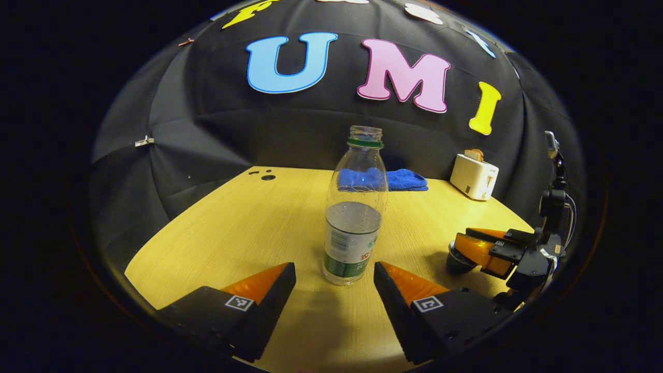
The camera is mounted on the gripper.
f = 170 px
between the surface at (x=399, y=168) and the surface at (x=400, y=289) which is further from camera From the camera's viewpoint, the farther of the surface at (x=399, y=168) and the surface at (x=400, y=289) is the surface at (x=399, y=168).
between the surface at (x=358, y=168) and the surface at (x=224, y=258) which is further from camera From the camera's viewpoint, the farther of the surface at (x=358, y=168) and the surface at (x=224, y=258) is the surface at (x=224, y=258).
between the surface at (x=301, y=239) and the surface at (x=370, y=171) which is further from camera From the camera's viewpoint, the farther of the surface at (x=301, y=239) and the surface at (x=370, y=171) is the surface at (x=301, y=239).
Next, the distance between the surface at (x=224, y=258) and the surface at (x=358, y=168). The estimated distance from the surface at (x=358, y=168) to the surface at (x=224, y=258) is 27.1 cm.
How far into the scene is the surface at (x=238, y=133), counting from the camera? Along the camera's viewing axis, the surface at (x=238, y=133) is 53.0 cm out.
